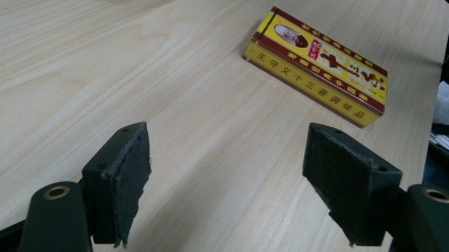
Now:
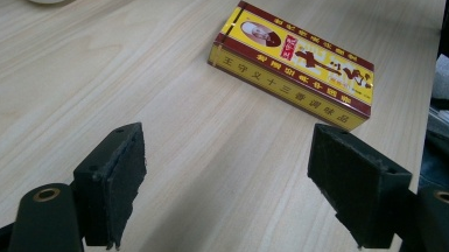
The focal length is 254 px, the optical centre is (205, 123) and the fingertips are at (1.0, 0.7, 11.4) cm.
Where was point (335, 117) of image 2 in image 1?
[352, 113]
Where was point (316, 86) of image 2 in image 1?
[338, 84]
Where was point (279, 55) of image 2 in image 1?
[306, 55]
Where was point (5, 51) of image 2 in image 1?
[71, 30]
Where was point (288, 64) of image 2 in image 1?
[314, 63]
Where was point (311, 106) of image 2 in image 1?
[332, 102]
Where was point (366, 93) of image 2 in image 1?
[381, 94]
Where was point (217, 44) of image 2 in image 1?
[254, 41]
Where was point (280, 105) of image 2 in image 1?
[304, 99]
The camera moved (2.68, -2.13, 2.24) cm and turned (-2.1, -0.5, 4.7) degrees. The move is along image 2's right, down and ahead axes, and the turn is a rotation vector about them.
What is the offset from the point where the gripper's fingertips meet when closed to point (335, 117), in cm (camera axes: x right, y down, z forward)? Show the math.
In image 1: (352, 113)
Lens distortion: small
Without the rotation = (352, 113) rotated by (2.1, 0.5, -4.7) degrees = (354, 91)
Parallax in y = 91 − 117 = -26 px
Pixels from centre = 91 − 123 = -32 px
Depth = (focal length × move down − pixels from centre × move ahead) / parallax = (254 × (-2.13) − (-32) × 2.24) / (-26) = (-541.02 − (-71.68)) / (-26) = -469.34 / (-26) = 18.1 cm
Right of the camera = (x − centre x) × depth / focal length = (335 − 205) × 18.1 / 254 = 9.3 cm
Down from the camera = (y − centre y) × depth / focal length = (117 − 123) × 18.1 / 254 = -0.4 cm
From the fingertips = (right, down, depth) − fingertips = (9.3, -0.4, 18.1) − (1.0, 0.7, 11.4) = (8.3, -1.1, 6.7) cm
Would closing now pinch that exact spot? no
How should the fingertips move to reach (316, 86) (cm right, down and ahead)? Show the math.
In image 1: (338, 84)
Lens distortion: small
Without the rotation = (338, 84) rotated by (2.1, 0.5, -4.7) degrees = (338, 63)
Parallax in y = 63 − 86 = -23 px
Pixels from centre = 63 − 123 = -60 px
Depth = (focal length × move down − pixels from centre × move ahead) / parallax = (254 × (-2.13) − (-60) × 2.24) / (-23) = (-541.02 − (-134.4)) / (-23) = -406.62 / (-23) = 17.7 cm
Right of the camera = (x − centre x) × depth / focal length = (316 − 205) × 17.7 / 254 = 7.7 cm
Down from the camera = (y − centre y) × depth / focal length = (86 − 123) × 17.7 / 254 = -2.6 cm
From the fingertips = (right, down, depth) − fingertips = (7.7, -2.6, 17.7) − (1.0, 0.7, 11.4) = (6.7, -3.3, 6.3) cm
Would closing now pinch that exact spot? no
